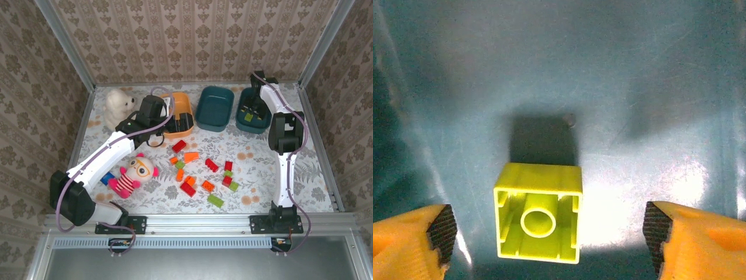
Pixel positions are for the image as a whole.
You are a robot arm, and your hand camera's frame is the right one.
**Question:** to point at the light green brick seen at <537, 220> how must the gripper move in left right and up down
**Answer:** left by 0.5 cm; down by 1.5 cm

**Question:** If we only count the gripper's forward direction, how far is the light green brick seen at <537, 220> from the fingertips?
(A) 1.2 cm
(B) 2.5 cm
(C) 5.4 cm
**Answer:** (A)

